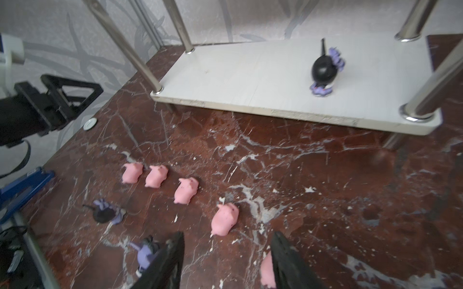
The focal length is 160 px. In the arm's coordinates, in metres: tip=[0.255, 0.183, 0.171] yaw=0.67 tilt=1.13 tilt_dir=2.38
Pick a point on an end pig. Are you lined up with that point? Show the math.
End pig: pixel (266, 271)
Spot straight below the gripper: (262, 261)
Error right in the image ≈ 0.007 m
Error up in the image ≈ -0.011 m
Image right, in the arm's axes = (cos(yaw), sin(yaw)) = (cos(0.67), sin(0.67)) = (0.784, 0.621)
Image up, in the arm's axes = (-sin(yaw), cos(yaw)) = (-0.621, 0.784)
Move = error right × image right + error up × image up = 0.007 × (0.784, 0.621) + (-0.011) × (-0.621, 0.784) = (0.012, -0.004) m
Target = tip + move = (0.255, 0.183) + (0.012, -0.004) = (0.267, 0.179) m
Distance to move = √(0.012² + (-0.004)²) = 0.013 m
Lined up (within 0.02 m)? 0.013 < 0.02, so yes
